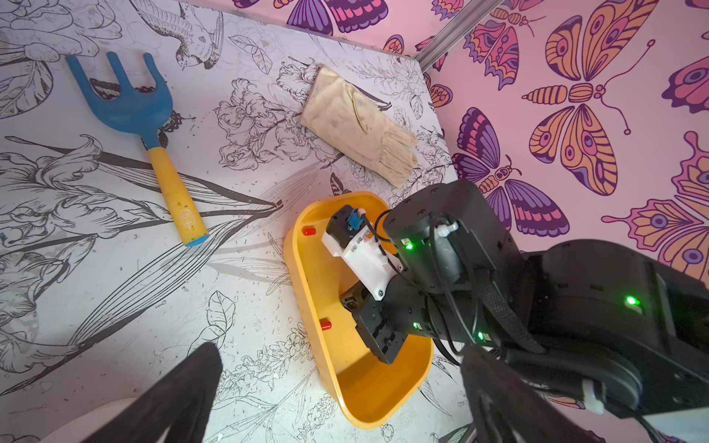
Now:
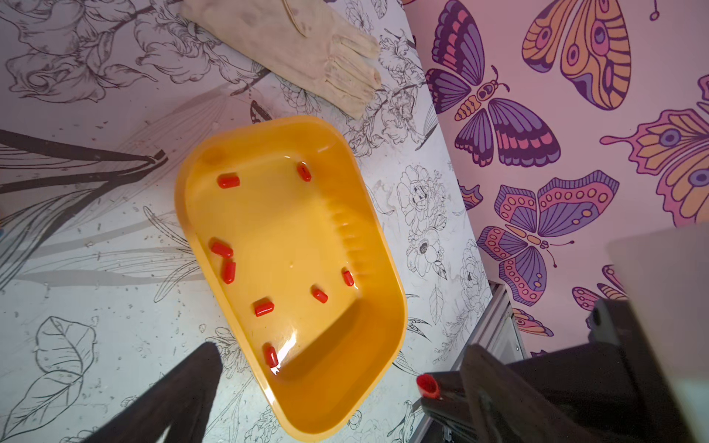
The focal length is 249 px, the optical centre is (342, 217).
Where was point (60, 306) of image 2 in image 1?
[222, 285]
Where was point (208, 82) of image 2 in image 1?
[308, 160]
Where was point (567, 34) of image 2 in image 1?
[563, 138]
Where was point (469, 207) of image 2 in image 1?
hidden
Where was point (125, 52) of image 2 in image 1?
[270, 143]
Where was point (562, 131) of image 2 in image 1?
[569, 209]
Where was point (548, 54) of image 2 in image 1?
[550, 150]
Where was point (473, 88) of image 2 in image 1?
[491, 170]
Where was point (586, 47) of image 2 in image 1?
[579, 148]
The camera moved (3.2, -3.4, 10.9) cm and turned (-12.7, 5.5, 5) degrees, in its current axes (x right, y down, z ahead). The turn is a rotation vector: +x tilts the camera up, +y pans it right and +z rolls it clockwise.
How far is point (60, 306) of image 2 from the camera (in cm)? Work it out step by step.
In image 1: (222, 285)
Lens distortion: small
With the camera's turn undone = (222, 285) rotated by (12.7, -5.5, -5) degrees = (201, 241)
Shift in x = 201 − 60 = 141 px
Pixels from centre = 201 − 342 = -141 px
Depth = (focal length × move right − pixels from centre × move ahead) / shift = (249 × 3.2 − (-141) × 10.9) / 141 = (796.8 − (-1536.9)) / 141 = 2333.7 / 141 = 16.6 cm
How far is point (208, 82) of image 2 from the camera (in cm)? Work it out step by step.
In image 1: (308, 160)
Lens distortion: small, but non-square pixels can throw off triangulation
Depth by eye ≈ 24.2 cm
